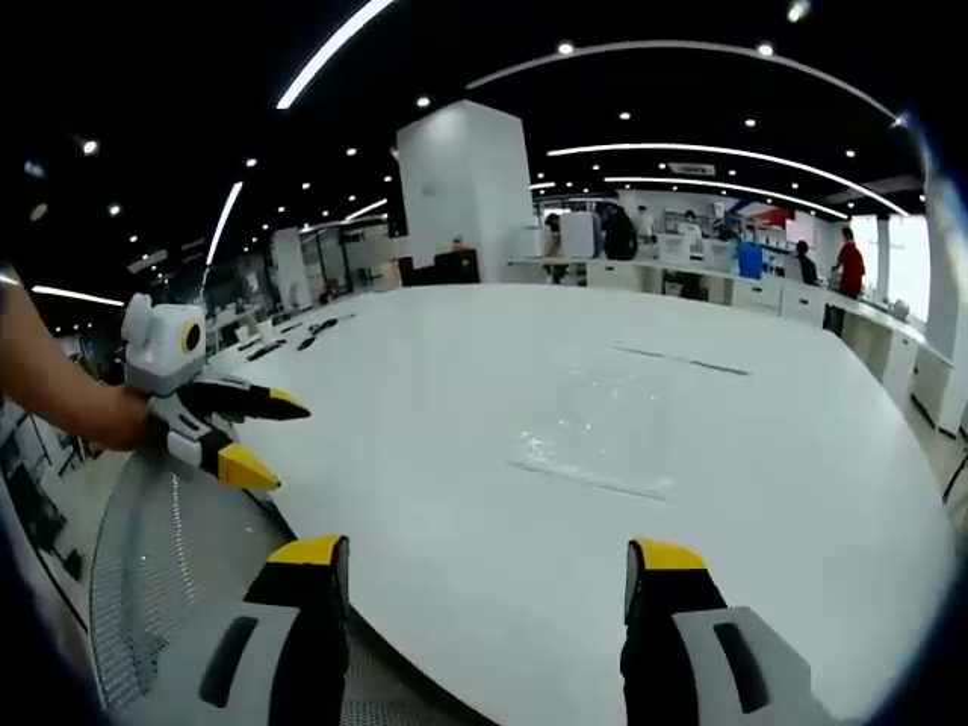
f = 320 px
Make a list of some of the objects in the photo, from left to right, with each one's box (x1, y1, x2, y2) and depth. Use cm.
1. white cabinet: [501, 262, 549, 284]; 300.4 cm
2. white cabinet: [587, 262, 647, 292]; 230.6 cm

